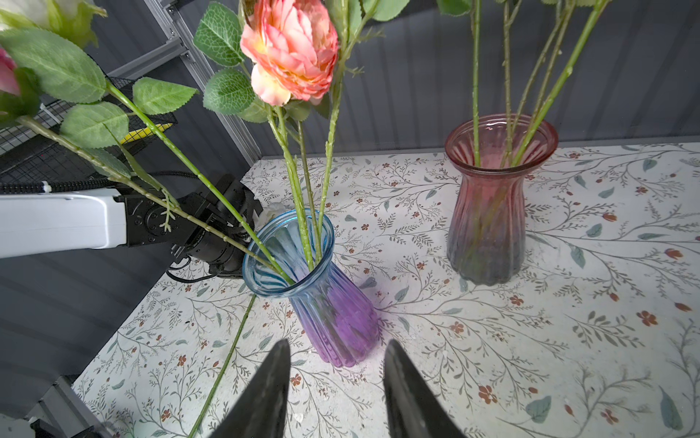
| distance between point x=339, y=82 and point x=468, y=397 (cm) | 35.9 |
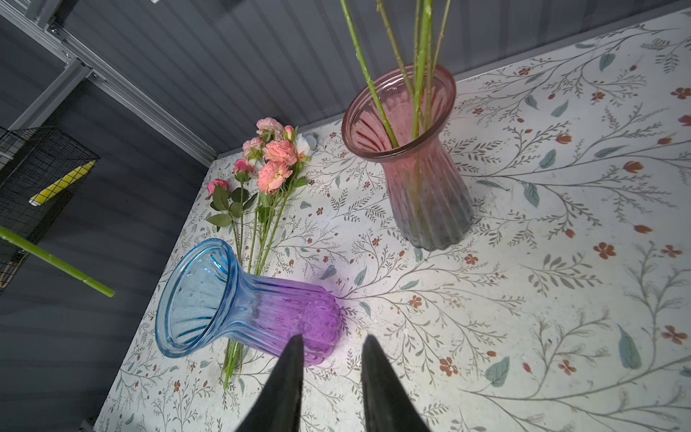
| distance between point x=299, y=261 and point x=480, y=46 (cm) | 50.8 |
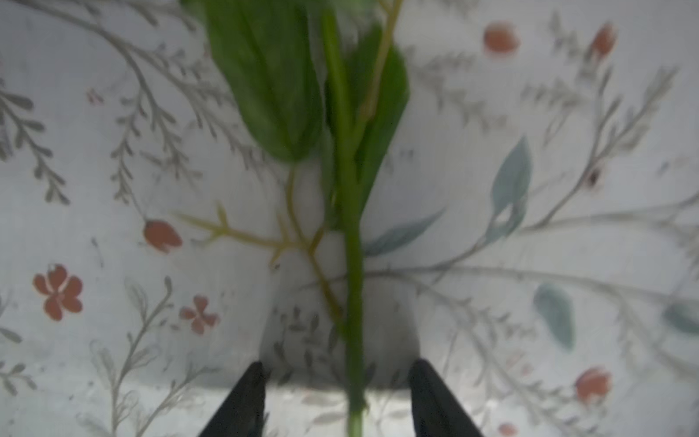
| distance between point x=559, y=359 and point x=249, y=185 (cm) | 11.0 |
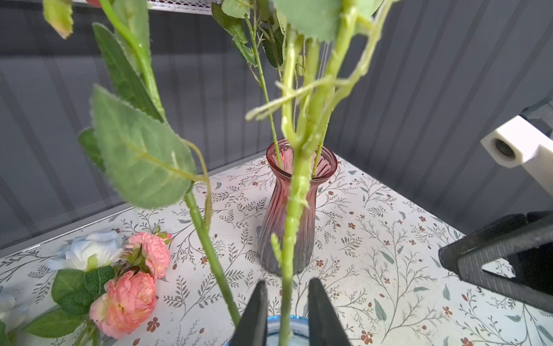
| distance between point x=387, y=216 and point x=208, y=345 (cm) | 44.6 |
